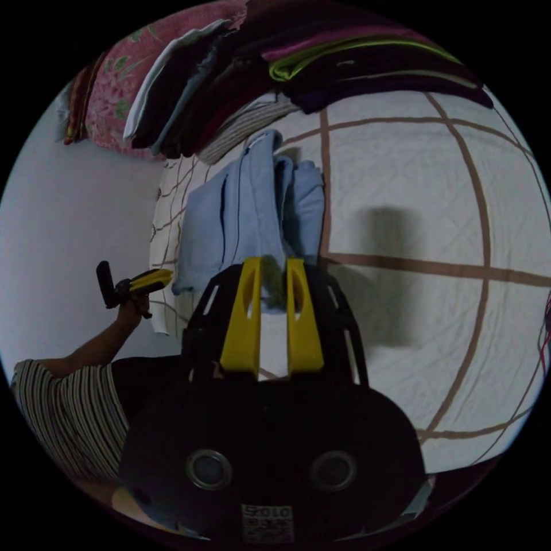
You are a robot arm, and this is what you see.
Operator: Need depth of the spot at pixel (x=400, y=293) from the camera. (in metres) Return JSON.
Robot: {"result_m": 0.160}
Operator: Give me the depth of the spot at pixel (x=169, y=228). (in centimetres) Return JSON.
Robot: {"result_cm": 72.3}
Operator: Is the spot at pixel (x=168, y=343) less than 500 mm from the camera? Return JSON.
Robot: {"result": false}
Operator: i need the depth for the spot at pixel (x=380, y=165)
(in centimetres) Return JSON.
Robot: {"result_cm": 16.2}
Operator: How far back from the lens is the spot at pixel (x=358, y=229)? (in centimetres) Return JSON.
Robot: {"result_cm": 19.1}
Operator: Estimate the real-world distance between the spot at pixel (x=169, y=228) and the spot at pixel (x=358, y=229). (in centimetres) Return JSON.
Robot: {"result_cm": 88.7}
